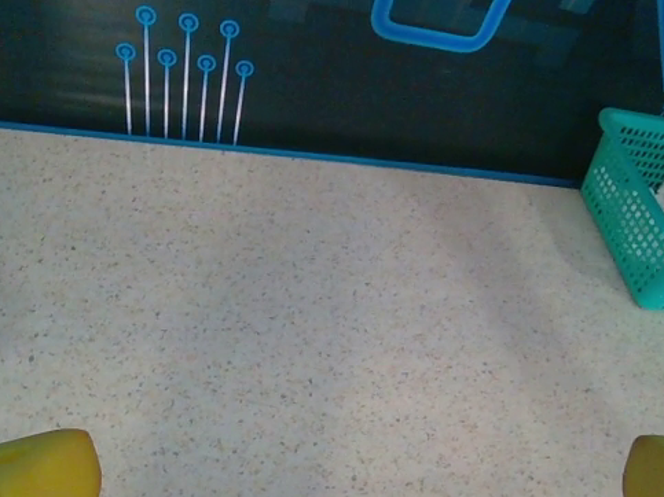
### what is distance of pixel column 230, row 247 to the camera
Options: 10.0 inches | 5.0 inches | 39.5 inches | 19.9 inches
19.9 inches

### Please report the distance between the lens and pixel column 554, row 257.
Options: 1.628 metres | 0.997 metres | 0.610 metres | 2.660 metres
0.610 metres

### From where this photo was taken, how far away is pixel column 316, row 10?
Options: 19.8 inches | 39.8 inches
19.8 inches

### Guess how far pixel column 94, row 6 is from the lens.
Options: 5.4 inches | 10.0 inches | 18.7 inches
18.7 inches

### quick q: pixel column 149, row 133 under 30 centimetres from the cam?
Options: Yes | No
No

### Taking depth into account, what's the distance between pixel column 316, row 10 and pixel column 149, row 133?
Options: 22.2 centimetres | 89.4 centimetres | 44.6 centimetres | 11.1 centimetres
22.2 centimetres

